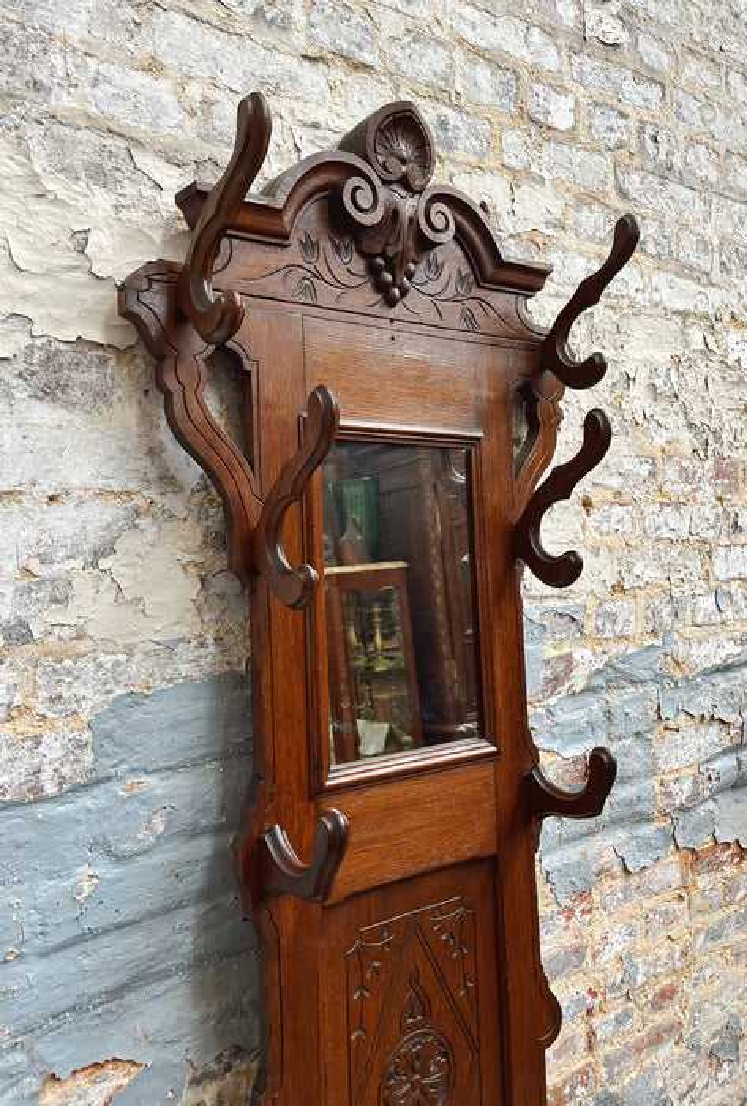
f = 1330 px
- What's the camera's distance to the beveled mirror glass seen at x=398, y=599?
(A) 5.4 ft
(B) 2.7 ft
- A
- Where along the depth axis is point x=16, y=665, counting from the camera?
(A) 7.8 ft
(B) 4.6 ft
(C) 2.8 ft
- B
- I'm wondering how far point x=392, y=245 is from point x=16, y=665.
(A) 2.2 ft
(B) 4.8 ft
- A
